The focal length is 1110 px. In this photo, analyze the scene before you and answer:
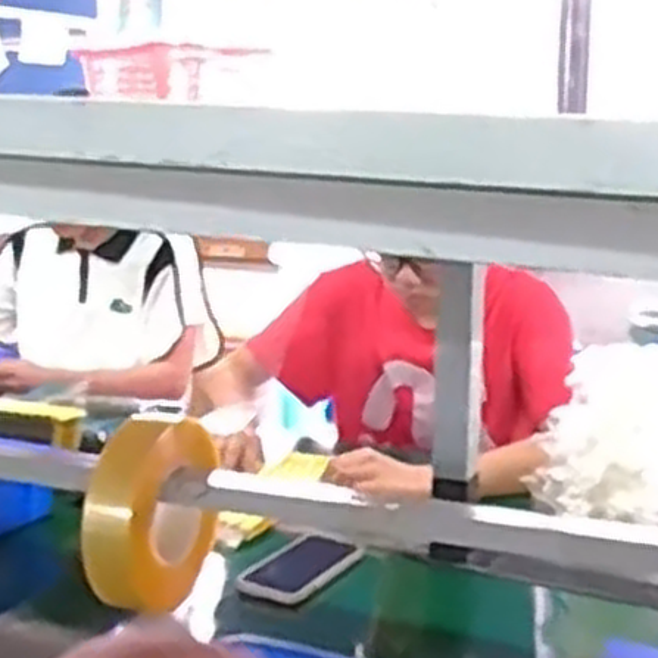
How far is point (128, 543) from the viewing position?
33.15 inches

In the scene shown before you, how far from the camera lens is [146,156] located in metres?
0.254

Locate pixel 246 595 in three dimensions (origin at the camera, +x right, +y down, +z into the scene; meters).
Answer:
(-0.086, 0.278, 1.184)

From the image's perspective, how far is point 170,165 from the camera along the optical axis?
9.88 inches

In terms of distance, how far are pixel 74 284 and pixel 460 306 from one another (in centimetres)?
113.6

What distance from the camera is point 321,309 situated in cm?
177.5

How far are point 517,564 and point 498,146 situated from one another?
3.487 ft

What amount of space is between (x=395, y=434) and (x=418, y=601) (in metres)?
0.526

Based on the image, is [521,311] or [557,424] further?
[521,311]

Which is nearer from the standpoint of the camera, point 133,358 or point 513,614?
point 513,614

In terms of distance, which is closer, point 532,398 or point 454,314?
point 454,314

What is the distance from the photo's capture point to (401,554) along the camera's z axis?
4.025ft

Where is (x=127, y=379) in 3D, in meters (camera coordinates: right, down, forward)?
(-0.361, 0.088, 2.001)

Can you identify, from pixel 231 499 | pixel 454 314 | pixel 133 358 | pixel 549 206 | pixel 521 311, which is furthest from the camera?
pixel 133 358

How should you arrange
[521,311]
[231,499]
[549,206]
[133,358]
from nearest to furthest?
[549,206]
[231,499]
[521,311]
[133,358]

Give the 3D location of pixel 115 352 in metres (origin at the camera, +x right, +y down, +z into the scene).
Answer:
(-0.415, 0.045, 2.171)

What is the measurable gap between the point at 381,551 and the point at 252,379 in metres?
0.578

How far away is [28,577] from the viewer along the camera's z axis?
130.6 centimetres

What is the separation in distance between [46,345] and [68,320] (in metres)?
0.065

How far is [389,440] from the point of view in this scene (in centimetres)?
174.8

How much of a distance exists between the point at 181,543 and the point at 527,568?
457mm

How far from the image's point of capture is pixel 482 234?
22.5 centimetres

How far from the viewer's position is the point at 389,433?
68.78 inches
